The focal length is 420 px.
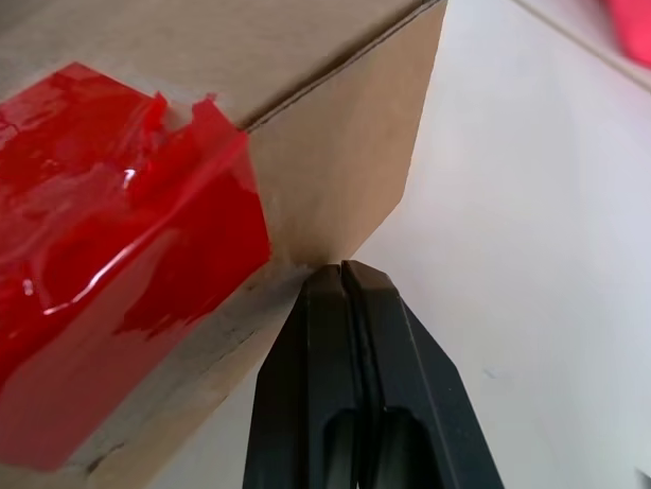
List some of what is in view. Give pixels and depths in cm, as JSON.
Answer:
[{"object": "small brown cardboard box", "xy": [338, 117], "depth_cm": 7.1}]

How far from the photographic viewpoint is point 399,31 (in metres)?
0.075

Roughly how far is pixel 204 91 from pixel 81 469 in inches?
2.39

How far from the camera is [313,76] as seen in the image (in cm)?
6.3

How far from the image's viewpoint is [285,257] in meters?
0.079

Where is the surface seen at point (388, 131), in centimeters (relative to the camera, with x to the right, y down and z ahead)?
(1.4, -2.5, 9.2)

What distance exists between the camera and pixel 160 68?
0.213 ft

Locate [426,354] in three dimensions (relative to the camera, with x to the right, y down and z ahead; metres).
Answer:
(0.015, 0.017, 0.065)

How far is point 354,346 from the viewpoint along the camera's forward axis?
0.066 meters

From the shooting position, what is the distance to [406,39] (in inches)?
3.10

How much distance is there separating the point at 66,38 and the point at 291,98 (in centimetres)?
4.2

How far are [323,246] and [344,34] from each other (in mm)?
42

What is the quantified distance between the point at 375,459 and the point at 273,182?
44mm

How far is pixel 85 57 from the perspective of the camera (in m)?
0.066

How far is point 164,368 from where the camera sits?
0.214 feet
